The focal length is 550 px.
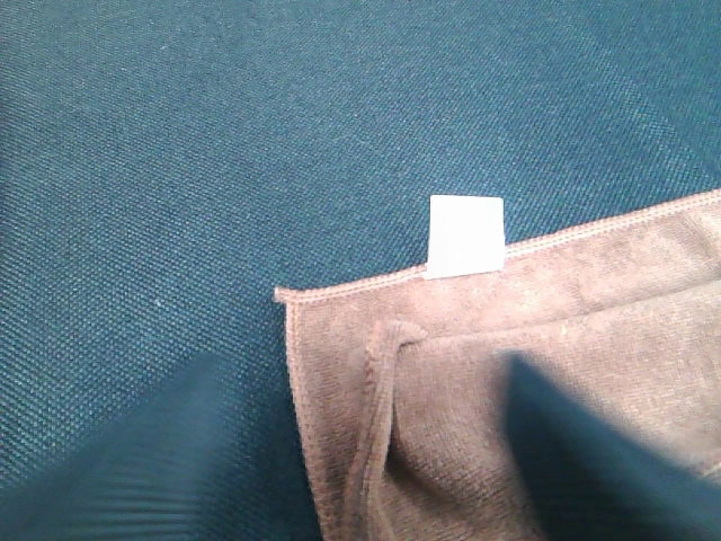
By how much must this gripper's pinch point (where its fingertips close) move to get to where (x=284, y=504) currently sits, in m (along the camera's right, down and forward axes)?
(-0.021, 0.041, 0.037)

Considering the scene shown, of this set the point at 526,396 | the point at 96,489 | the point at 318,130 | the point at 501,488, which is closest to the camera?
the point at 96,489

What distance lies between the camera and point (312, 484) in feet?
0.523

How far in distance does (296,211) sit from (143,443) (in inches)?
5.38

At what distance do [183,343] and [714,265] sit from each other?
0.185 m

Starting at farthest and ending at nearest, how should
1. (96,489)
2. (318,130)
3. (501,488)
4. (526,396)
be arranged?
(318,130)
(501,488)
(526,396)
(96,489)

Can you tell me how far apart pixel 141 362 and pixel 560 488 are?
0.135 metres

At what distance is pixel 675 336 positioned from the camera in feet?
0.594

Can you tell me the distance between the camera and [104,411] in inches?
6.77

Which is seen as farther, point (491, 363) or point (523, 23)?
point (523, 23)

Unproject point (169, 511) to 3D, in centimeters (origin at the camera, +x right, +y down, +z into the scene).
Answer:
(-3.2, 4.5, 9.6)

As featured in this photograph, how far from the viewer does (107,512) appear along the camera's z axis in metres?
0.073

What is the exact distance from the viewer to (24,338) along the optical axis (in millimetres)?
187

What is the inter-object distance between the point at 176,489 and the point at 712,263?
0.188 metres

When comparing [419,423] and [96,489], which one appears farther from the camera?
[419,423]

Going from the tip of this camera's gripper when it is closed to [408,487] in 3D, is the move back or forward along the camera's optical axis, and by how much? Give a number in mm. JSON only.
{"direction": "forward", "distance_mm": 39}

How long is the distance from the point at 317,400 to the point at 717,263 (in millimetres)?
147

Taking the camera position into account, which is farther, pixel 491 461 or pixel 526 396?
pixel 491 461

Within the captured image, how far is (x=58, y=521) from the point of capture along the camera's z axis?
62 millimetres

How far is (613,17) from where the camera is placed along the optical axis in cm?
27.3

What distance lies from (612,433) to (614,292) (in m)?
0.117

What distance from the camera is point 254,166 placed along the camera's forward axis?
226mm

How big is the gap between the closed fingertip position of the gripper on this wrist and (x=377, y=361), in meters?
0.057

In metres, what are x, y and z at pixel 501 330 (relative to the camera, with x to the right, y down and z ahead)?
(0.047, 0.028, 0.183)

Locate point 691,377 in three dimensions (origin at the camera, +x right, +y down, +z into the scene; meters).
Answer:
(0.103, 0.041, 0.174)

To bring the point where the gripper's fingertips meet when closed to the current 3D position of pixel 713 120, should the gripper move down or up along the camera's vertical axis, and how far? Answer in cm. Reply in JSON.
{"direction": "up", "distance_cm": 8.4}

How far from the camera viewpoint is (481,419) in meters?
0.166
